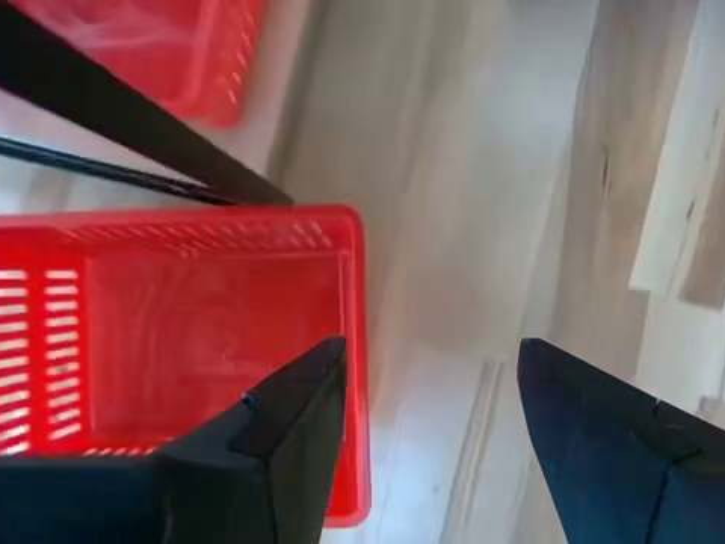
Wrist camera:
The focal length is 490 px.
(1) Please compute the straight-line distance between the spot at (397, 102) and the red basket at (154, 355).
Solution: 164 mm.
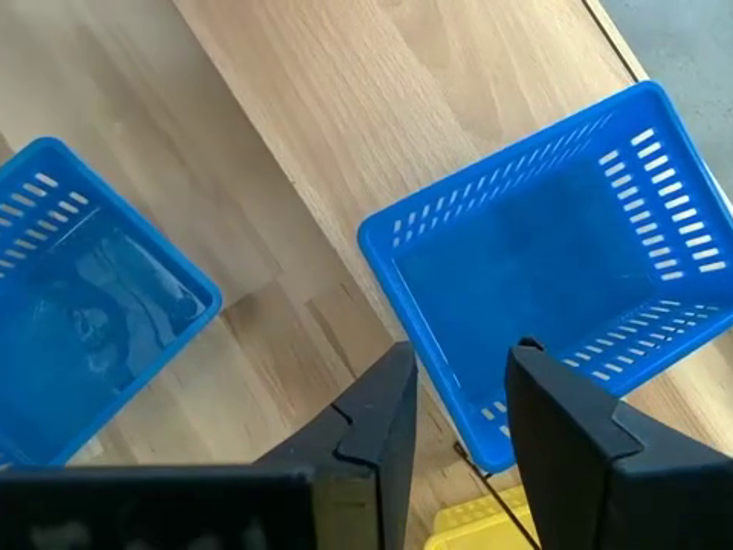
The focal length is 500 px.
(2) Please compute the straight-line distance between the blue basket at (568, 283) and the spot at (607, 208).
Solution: 47 mm.
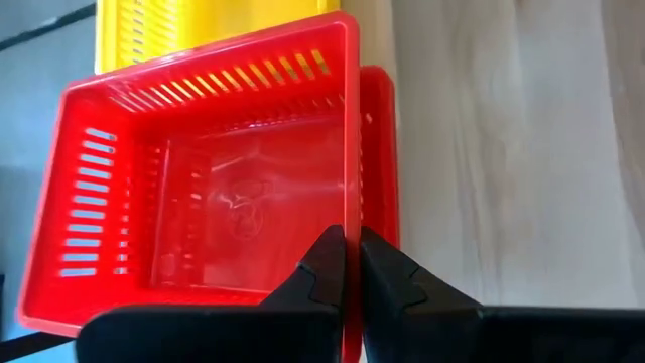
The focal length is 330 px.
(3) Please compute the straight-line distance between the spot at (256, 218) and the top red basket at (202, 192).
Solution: 39 mm.
